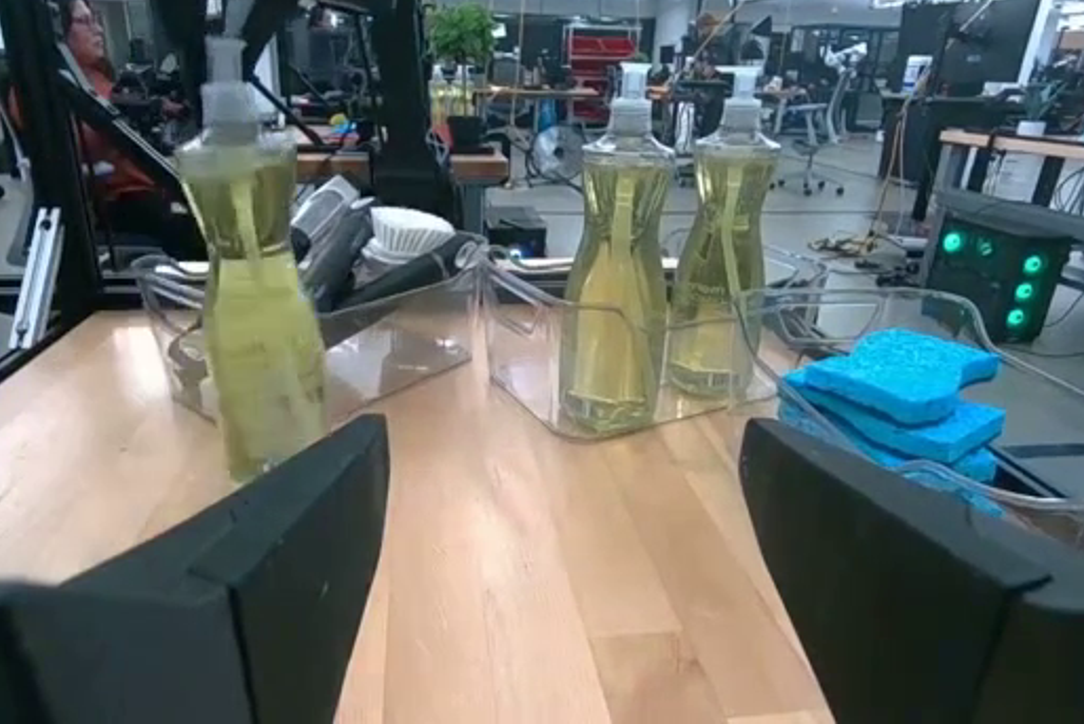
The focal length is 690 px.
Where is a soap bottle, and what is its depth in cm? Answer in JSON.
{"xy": [614, 288], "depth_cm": 48.1}
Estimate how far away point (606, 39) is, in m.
3.910
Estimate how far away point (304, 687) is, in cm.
7.3
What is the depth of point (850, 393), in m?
0.390
